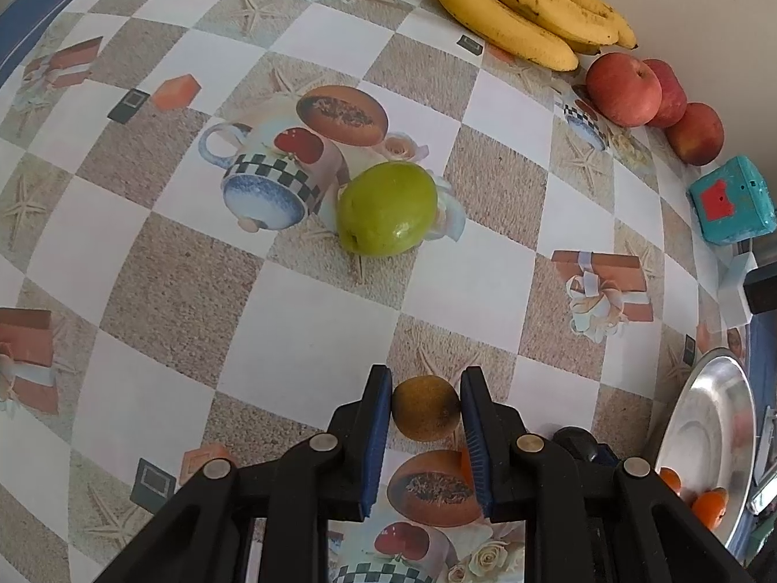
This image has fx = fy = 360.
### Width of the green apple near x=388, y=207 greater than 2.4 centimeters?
yes

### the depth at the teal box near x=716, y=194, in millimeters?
roughly 271 millimeters

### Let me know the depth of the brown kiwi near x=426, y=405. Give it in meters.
roughly 0.109 meters

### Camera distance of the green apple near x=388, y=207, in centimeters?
roughly 13.8 centimeters

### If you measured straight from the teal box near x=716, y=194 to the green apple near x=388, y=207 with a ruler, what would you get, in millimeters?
roughly 355 millimeters

